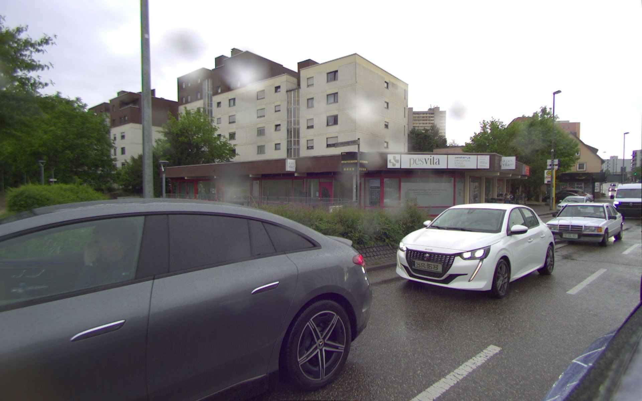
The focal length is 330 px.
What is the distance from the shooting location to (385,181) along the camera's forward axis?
2169 centimetres

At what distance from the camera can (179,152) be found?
38441 millimetres

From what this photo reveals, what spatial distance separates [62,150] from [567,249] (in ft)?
143

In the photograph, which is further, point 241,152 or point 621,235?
point 241,152

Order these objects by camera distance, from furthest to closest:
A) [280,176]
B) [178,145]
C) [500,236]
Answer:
[178,145] → [280,176] → [500,236]

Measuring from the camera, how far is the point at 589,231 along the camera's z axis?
10724 millimetres

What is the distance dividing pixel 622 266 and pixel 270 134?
150ft

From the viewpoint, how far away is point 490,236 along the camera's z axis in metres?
5.20

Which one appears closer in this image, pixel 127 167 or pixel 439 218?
pixel 439 218

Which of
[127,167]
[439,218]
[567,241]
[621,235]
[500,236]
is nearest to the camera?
[500,236]

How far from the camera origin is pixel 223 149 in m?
45.6

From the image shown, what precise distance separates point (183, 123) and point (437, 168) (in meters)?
30.4

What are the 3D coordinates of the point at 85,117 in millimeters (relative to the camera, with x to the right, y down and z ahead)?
(-25096, -8251, 35983)

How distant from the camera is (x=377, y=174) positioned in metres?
21.7

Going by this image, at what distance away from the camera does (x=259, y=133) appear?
5536cm

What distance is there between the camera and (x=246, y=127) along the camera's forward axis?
53.1 m

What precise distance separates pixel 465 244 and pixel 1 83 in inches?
296

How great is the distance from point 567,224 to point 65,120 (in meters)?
46.1

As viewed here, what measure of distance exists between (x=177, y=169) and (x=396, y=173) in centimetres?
2408

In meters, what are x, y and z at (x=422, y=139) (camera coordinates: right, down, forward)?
(20.84, -10.85, 65.69)

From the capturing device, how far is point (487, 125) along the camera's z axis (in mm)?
44679

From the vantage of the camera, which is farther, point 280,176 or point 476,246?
point 280,176

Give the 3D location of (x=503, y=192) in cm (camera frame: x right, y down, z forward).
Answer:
(1911, -43, 3397)
